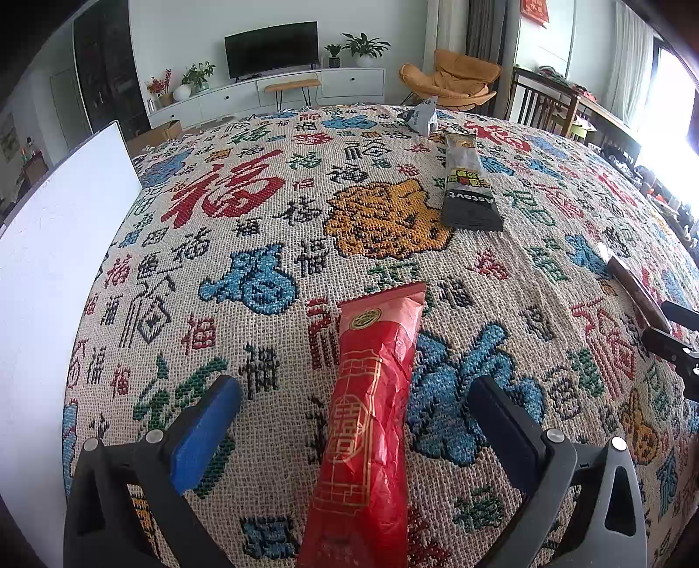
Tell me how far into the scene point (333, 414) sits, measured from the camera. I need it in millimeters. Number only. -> 82
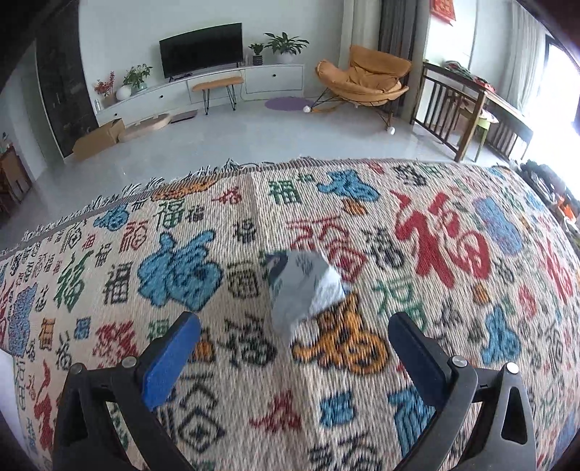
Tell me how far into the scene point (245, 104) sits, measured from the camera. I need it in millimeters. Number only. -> 1845
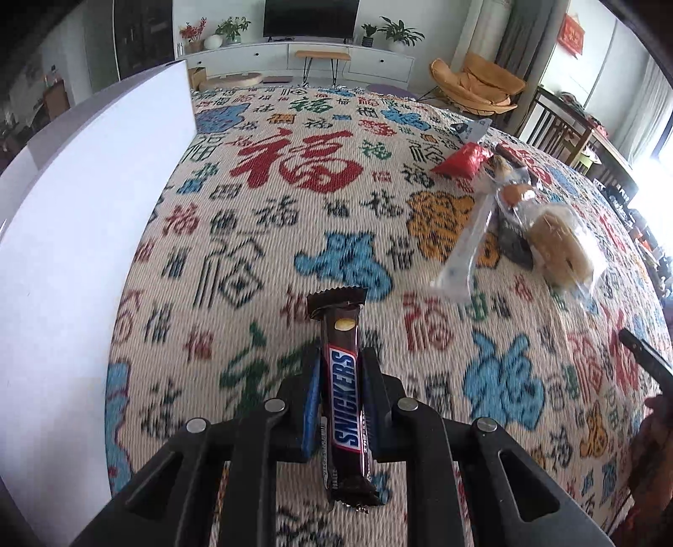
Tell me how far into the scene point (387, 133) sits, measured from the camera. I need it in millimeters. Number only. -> 268
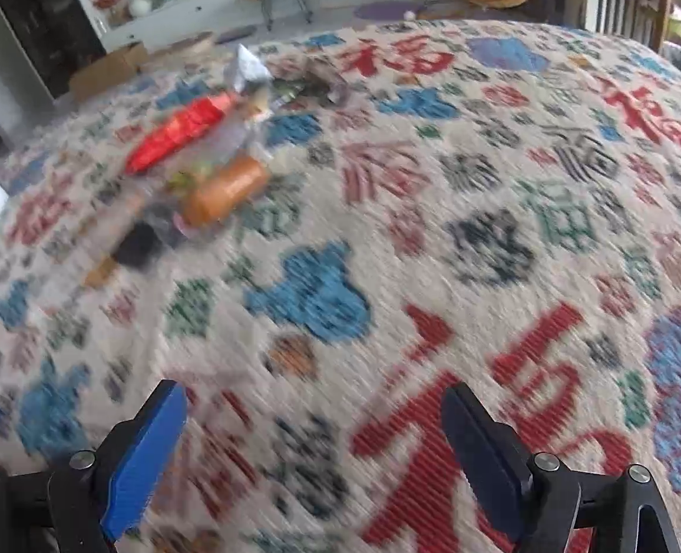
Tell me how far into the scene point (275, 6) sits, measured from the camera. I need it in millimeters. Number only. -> 1932
